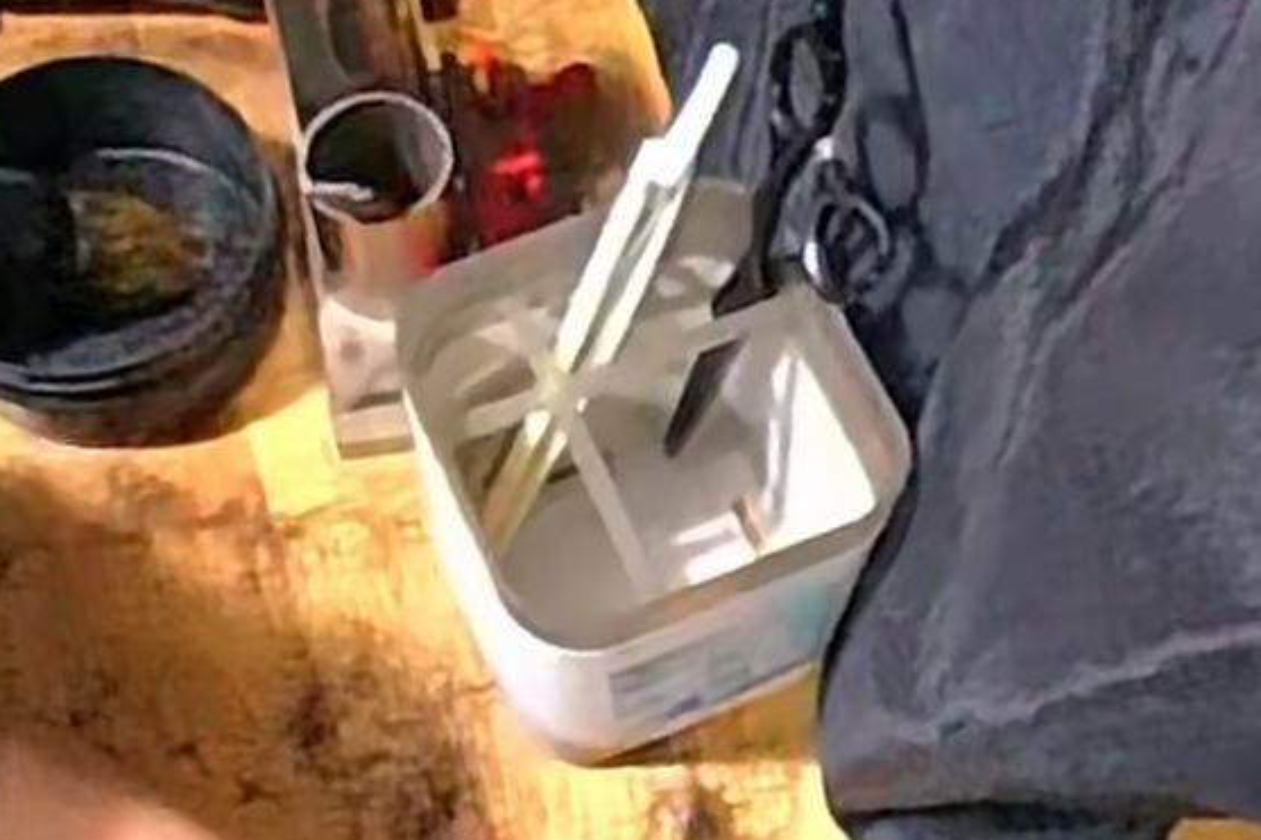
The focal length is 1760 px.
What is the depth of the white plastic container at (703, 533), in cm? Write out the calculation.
Edges: (539, 228), (747, 708)
Real span: about 12.3 cm
Span in pixels = sqrt((747 - 539)^2 + (708 - 228)^2) = 523 px
Depth = focal length * real span / span in pixels = 1760 * 12.3 / 523 = 41.4 cm
